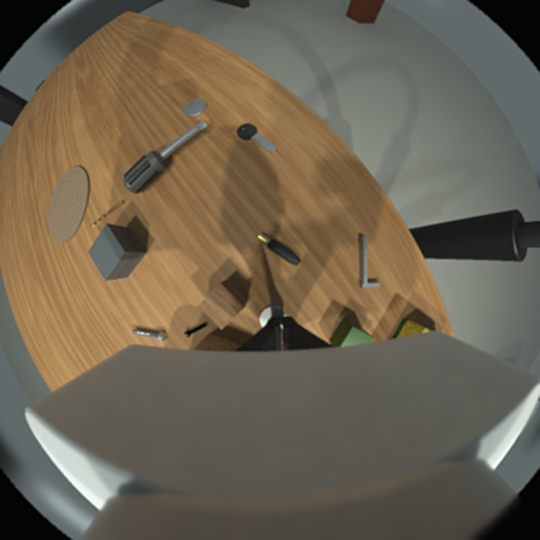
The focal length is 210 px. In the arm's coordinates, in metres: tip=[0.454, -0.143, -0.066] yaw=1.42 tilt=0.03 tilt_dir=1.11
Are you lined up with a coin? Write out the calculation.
Coin: pixel (271, 312)
Where the gripper would land: (280, 324)
Offset right in the image ≈ -0.007 m
Offset up in the image ≈ 0.010 m
Image right, in the arm's axes = (cos(yaw), sin(yaw)) = (cos(1.42), sin(1.42)) = (0.150, 0.989)
Image up, in the arm's axes = (-sin(yaw), cos(yaw)) = (-0.989, 0.150)
Move = offset right * image right + offset up * image up = -0.007 * (0.150, 0.989) + 0.010 * (-0.989, 0.150) = (-0.011, -0.005) m
Target = tip + move = (0.454, -0.143) + (-0.011, -0.005) = (0.443, -0.148) m
Distance to move = sqrt((-0.011)^2 + (-0.005)^2) = 0.012 m
Lined up (within 0.02 m)? 0.012 < 0.02, so yes
